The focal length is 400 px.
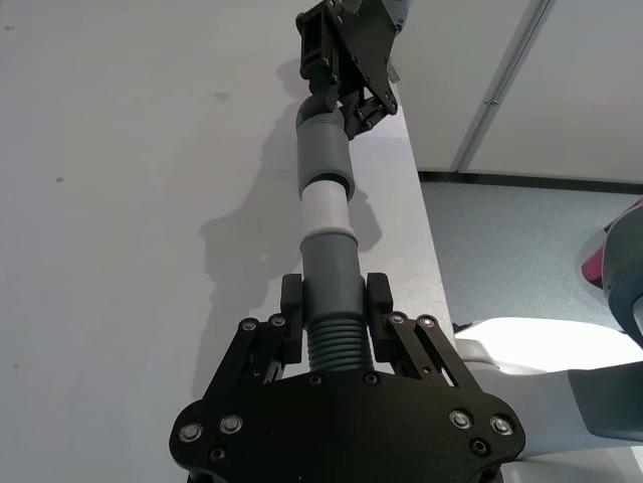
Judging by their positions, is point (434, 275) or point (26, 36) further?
point (26, 36)

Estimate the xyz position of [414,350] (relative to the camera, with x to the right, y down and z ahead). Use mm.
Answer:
(34, 39, 144)

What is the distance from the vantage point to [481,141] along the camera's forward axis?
126.2 centimetres

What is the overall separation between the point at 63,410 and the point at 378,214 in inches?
9.77

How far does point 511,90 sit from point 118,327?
118.7 cm

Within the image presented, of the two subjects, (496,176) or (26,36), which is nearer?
(26,36)

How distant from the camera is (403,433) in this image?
10.7cm

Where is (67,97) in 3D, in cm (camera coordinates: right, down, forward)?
(-23.4, -13.5, 36.2)

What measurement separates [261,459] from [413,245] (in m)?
0.238

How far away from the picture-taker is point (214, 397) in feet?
0.393

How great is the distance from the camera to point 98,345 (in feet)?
0.775

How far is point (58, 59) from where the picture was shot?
393mm

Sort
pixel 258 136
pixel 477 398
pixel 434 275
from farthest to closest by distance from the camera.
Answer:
pixel 258 136
pixel 434 275
pixel 477 398

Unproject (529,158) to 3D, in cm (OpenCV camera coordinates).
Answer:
(71.4, -28.8, 133.9)

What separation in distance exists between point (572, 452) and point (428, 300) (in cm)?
70.8

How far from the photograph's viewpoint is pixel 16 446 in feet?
0.651

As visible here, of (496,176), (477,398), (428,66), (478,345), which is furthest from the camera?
(496,176)

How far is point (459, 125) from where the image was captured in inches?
47.51

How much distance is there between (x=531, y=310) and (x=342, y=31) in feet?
3.928

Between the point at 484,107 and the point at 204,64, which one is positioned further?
the point at 484,107

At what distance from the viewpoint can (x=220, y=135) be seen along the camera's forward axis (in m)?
0.358

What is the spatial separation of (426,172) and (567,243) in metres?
0.545

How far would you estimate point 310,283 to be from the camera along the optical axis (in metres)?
0.172
